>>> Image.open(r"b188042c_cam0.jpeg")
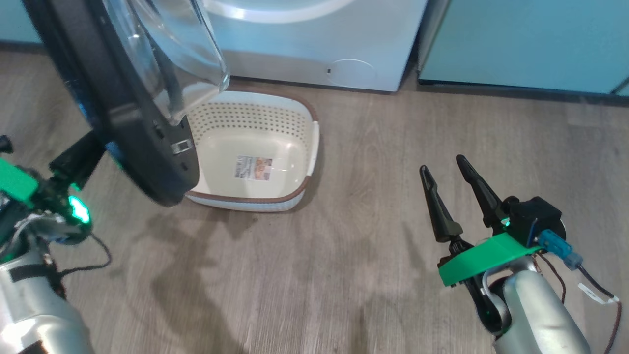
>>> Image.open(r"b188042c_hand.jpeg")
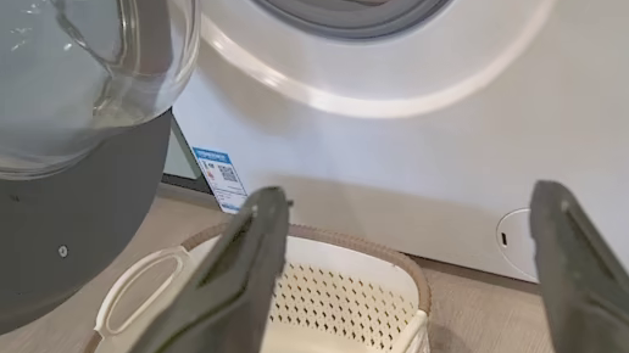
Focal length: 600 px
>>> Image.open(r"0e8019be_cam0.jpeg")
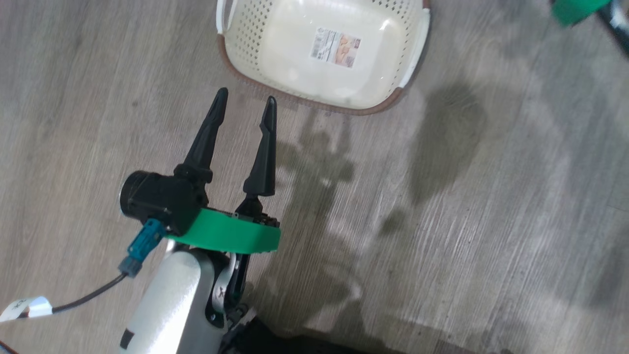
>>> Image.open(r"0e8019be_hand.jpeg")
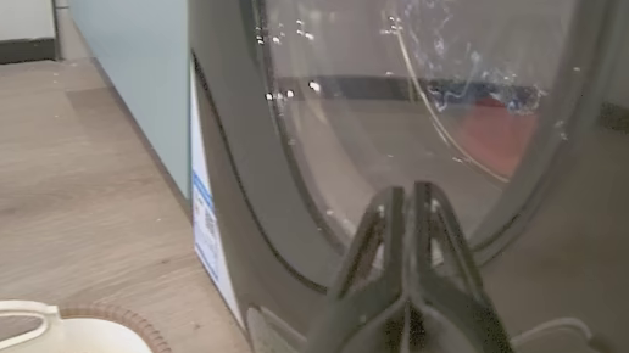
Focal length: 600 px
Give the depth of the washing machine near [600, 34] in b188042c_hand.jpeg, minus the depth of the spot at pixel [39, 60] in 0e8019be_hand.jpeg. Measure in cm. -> -71.6
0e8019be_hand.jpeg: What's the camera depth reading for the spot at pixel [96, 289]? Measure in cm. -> 72.2
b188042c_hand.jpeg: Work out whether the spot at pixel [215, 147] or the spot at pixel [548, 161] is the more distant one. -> spot at pixel [215, 147]
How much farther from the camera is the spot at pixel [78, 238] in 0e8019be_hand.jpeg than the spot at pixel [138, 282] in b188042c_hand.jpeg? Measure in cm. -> 16.2
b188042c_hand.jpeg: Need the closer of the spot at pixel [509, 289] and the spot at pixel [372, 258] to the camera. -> spot at pixel [372, 258]
